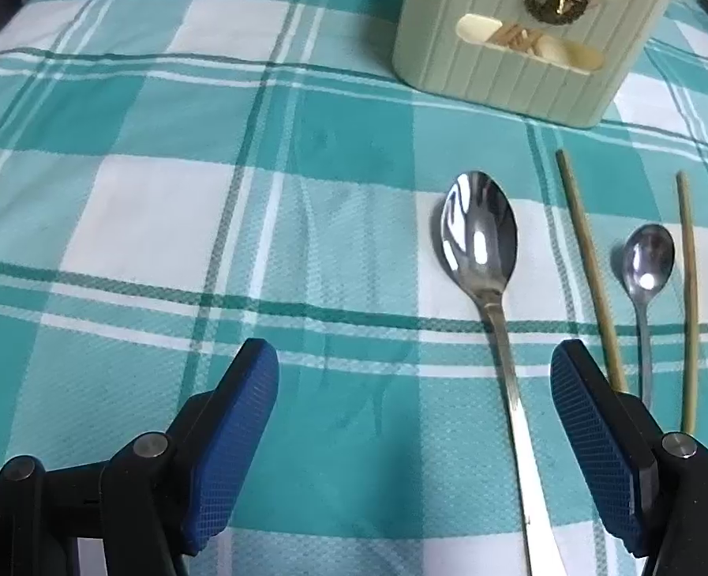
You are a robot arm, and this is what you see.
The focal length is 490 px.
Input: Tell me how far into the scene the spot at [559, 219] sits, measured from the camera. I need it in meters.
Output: 0.26 metres.
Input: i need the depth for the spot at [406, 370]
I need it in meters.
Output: 0.21 metres.
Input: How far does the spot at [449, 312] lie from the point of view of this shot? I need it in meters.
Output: 0.22 metres.
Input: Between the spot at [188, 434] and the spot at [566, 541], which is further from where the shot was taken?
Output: The spot at [566, 541].
